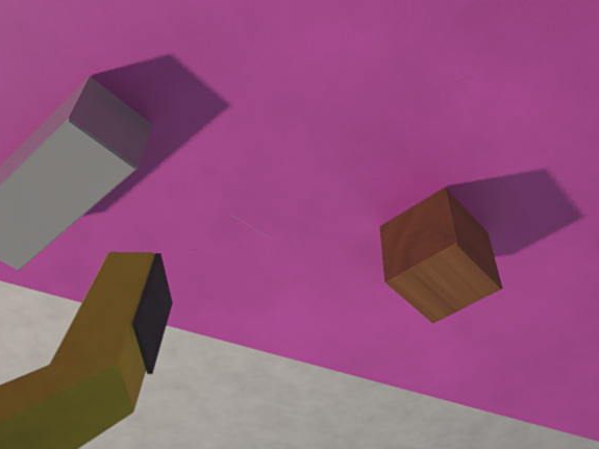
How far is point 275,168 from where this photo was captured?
28.3cm

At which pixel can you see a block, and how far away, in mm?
(55,175), 251 mm

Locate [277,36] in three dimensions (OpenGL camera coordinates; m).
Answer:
(-0.008, 0.068, -0.243)

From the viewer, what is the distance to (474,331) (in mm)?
355

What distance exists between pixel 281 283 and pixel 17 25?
162 millimetres

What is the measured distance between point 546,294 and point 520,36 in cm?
14.9

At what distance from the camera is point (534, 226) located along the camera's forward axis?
30.1 centimetres

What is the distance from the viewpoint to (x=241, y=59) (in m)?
0.249

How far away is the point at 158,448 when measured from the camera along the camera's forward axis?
1.748 metres

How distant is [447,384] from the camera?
0.389 m

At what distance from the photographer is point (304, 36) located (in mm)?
242

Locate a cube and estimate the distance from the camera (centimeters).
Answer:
[439, 256], 26.5 centimeters

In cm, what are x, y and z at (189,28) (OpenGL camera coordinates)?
(-4.0, 7.0, -24.2)

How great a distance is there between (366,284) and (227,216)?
0.080 m

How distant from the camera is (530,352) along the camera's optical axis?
36.6cm
